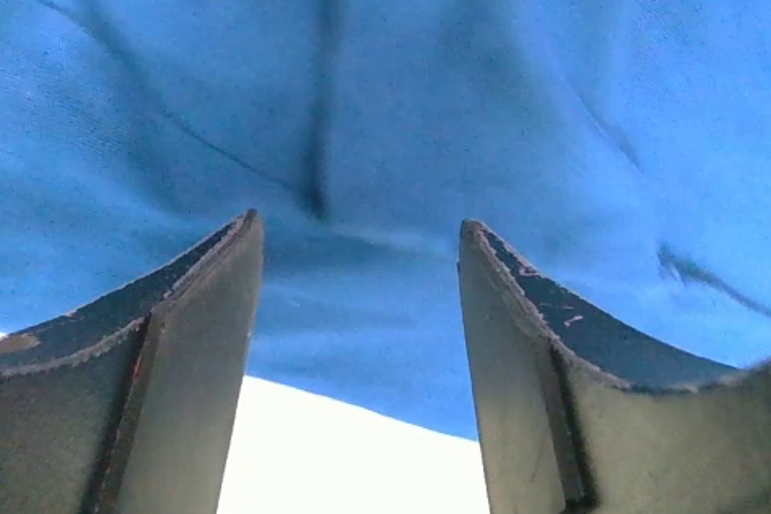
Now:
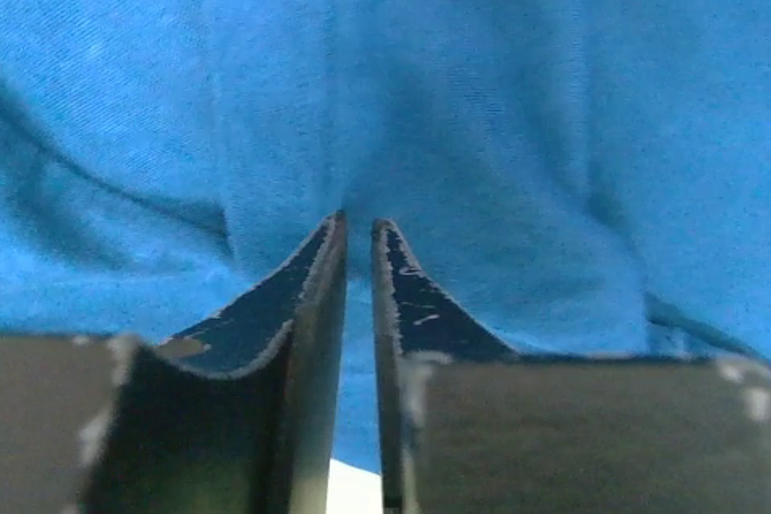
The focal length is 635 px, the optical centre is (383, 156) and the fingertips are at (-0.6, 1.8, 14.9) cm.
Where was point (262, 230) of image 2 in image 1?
[360, 182]
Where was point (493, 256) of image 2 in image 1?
[542, 196]
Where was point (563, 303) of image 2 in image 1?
[594, 236]
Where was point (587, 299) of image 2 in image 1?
[615, 234]
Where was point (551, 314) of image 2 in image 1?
[583, 247]
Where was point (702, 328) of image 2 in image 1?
[686, 257]
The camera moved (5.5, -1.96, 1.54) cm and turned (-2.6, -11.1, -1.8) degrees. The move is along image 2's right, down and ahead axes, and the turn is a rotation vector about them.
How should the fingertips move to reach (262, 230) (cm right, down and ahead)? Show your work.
In image 1: (360, 182)
Lens distortion: small
With the camera's turn undone = (360, 182) rotated by (2.6, 11.1, 1.8) degrees = (483, 154)
Parallax in x = 483 - 262 = 221 px
Pixels from centre = 483 - 383 = 100 px
Depth = (focal length * move right - pixels from centre * move ahead) / parallax = (635 * 5.5 - 100 * 1.54) / 221 = (3492.5 - 154) / 221 = 3338.5 / 221 = 15.1 cm
Right of the camera = (x - centre x) * depth / focal length = (262 - 383) * 15.1 / 635 = -2.9 cm
Down from the camera = (y - centre y) * depth / focal length = (230 - 156) * 15.1 / 635 = 1.8 cm
Offset = (right, down, depth) - fingertips = (-2.9, 1.8, 15.1) - (-0.6, 1.8, 14.9) = (-2.3, 0.0, 0.2) cm
Is that point where the fingertips would close? maybe
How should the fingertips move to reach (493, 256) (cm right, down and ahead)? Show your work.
In image 1: (542, 196)
Lens distortion: small
With the camera's turn undone = (542, 196) rotated by (2.6, 11.1, 1.8) degrees = (680, 176)
Parallax in x = 680 - 493 = 187 px
Pixels from centre = 680 - 383 = 297 px
Depth = (focal length * move right - pixels from centre * move ahead) / parallax = (635 * 5.5 - 297 * 1.54) / 187 = (3492.5 - 457.38) / 187 = 3035.12 / 187 = 16.2 cm
Right of the camera = (x - centre x) * depth / focal length = (493 - 383) * 16.2 / 635 = 2.8 cm
Down from the camera = (y - centre y) * depth / focal length = (256 - 156) * 16.2 / 635 = 2.6 cm
Offset = (right, down, depth) - fingertips = (2.8, 2.6, 16.2) - (-0.6, 1.8, 14.9) = (3.4, 0.8, 1.3) cm
Is that point where the fingertips would close? maybe
